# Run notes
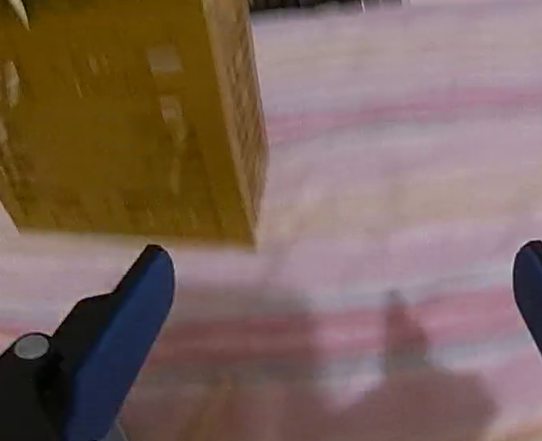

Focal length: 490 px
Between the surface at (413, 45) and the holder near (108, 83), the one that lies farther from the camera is the surface at (413, 45).
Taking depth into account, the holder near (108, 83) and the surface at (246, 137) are 7.4 centimeters apart.
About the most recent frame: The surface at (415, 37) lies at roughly 34.9 centimeters from the camera.
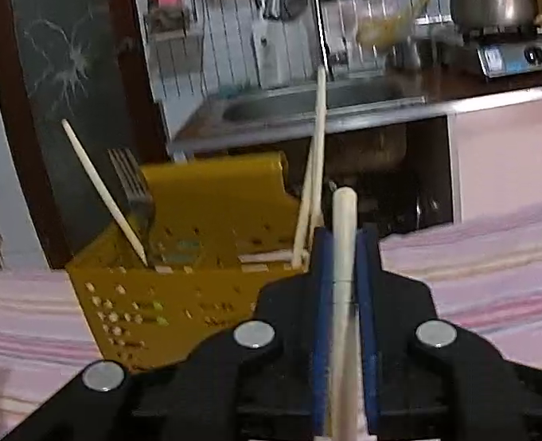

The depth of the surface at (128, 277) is 27.7 centimeters.
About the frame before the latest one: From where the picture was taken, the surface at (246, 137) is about 23.4 centimeters away.
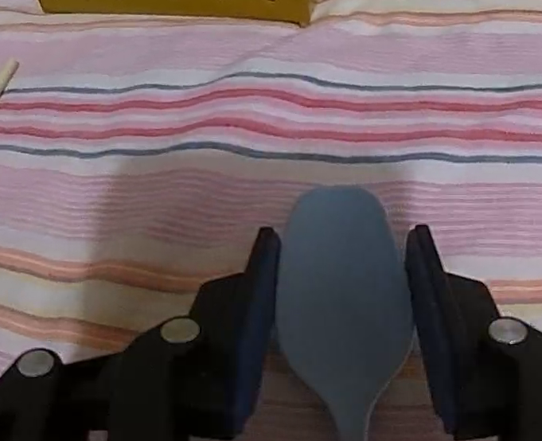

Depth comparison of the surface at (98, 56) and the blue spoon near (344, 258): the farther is the surface at (98, 56).
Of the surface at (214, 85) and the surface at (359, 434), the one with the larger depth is the surface at (214, 85).
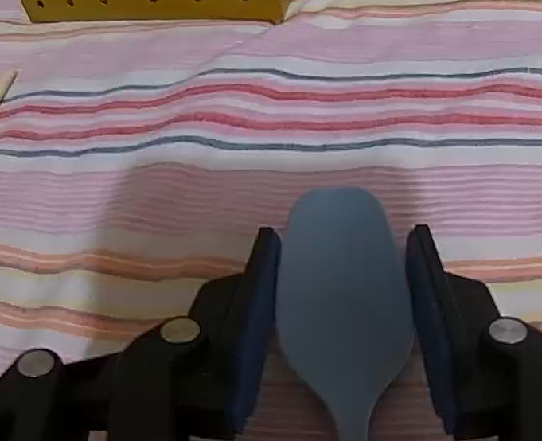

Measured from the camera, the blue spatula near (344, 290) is 10.5 centimeters away.
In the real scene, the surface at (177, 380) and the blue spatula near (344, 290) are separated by 4.4 centimeters, point to point.
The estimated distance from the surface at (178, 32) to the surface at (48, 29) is 8.4 centimeters.
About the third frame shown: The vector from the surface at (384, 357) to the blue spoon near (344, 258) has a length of 2.4 centimeters.
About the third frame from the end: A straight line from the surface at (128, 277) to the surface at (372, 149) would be 93.3 centimeters long.
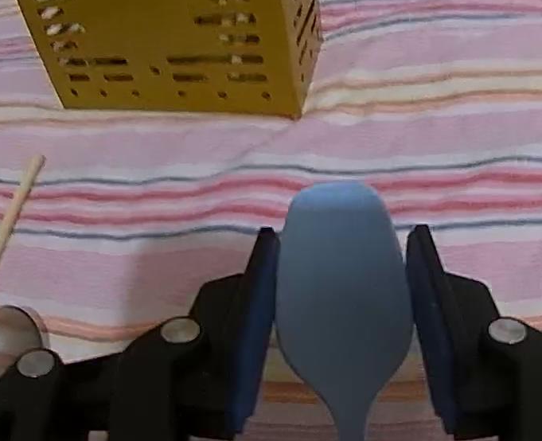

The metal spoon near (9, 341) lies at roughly 18.2 centimeters from the camera.
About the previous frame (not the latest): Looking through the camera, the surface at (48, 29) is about 22.7 centimeters away.
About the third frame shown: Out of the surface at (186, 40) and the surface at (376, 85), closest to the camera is the surface at (376, 85).
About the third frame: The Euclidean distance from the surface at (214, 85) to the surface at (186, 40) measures 3.4 centimeters.
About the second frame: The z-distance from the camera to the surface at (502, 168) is 108.6 centimeters.
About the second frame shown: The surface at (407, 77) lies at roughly 127.0 centimeters from the camera.
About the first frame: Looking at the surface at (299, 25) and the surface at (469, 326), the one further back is the surface at (299, 25).
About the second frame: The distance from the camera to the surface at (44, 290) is 51.3 centimeters.
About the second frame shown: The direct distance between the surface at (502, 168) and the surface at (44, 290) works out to 101.3 centimeters.
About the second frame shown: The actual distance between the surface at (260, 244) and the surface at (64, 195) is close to 166.3 centimeters.
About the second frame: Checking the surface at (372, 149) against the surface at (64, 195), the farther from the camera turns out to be the surface at (64, 195).
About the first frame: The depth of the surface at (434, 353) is 19.7 centimeters.
